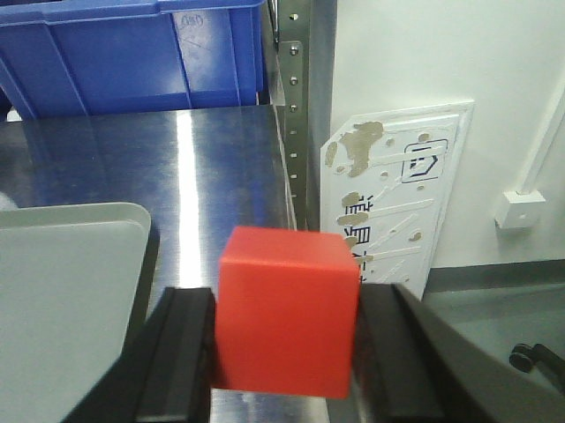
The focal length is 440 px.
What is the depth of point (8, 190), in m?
0.45
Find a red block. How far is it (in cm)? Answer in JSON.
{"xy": [289, 293], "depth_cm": 9.8}
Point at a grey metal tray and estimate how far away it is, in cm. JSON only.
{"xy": [71, 259], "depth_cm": 36.7}
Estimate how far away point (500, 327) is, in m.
1.22
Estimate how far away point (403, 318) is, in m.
0.10
